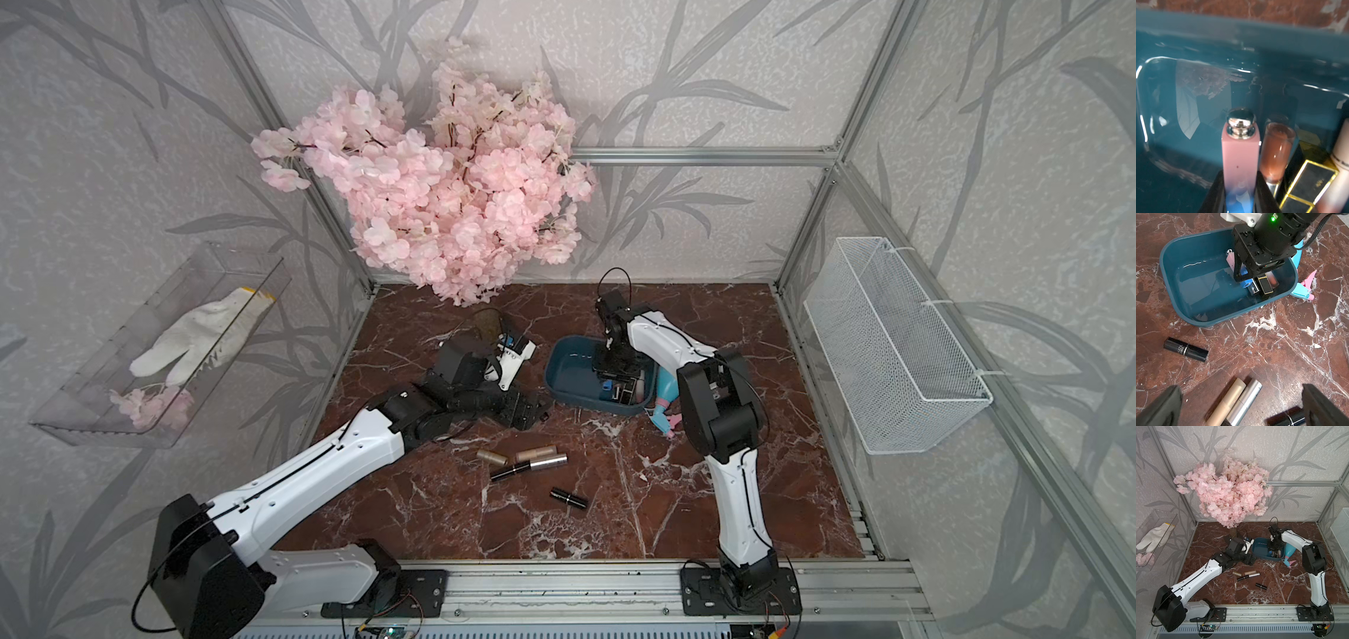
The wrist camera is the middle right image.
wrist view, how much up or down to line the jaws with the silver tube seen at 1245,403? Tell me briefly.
About 6.0 inches down.
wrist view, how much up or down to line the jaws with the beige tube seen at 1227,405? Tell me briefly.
About 6.0 inches down.
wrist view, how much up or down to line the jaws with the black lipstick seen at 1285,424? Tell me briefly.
About 7.4 inches down.
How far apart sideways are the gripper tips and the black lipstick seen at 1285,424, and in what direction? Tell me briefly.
Probably 3.0 inches to the right.
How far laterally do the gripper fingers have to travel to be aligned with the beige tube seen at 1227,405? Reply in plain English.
Roughly 0.9 inches to the left for the beige tube seen at 1227,405.
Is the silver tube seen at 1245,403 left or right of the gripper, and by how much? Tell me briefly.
Estimate: 0.3 inches to the right.
